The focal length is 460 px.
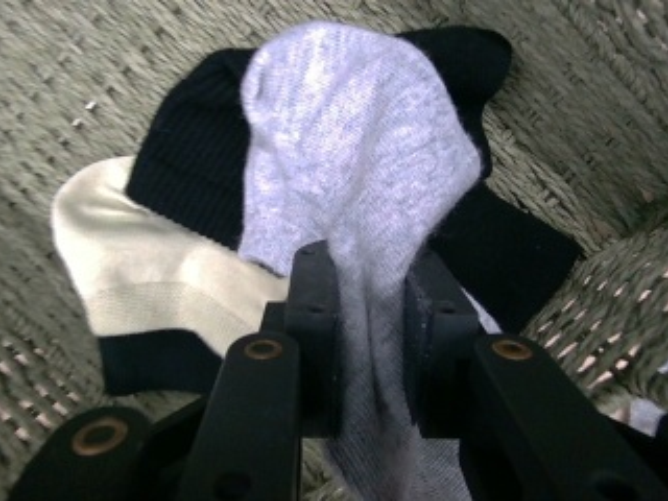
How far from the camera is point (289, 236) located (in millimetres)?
133

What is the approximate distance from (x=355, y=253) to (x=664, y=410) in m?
0.086

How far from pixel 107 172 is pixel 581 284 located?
186 millimetres

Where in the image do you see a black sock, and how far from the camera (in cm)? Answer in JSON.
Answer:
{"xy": [184, 157], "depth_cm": 16.2}

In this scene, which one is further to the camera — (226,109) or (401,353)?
(226,109)

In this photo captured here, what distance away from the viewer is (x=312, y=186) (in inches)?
4.83

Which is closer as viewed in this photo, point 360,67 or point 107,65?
point 360,67

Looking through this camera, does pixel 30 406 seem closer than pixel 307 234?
No

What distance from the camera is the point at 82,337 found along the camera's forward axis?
20.2 centimetres

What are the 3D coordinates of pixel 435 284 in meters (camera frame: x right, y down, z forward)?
(0.020, 0.007, 0.090)

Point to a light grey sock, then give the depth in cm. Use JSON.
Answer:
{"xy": [351, 157], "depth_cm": 11.5}

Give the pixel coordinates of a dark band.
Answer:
(157, 362)

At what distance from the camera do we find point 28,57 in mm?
181

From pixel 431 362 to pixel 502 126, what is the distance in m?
0.128

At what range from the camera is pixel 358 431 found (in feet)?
0.293

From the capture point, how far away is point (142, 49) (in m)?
0.179

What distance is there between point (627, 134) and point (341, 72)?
0.125 meters

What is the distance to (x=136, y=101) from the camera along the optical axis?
0.183 m

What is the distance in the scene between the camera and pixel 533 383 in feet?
0.214

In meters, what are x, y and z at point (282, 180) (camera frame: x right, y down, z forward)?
(-0.015, -0.020, 0.133)
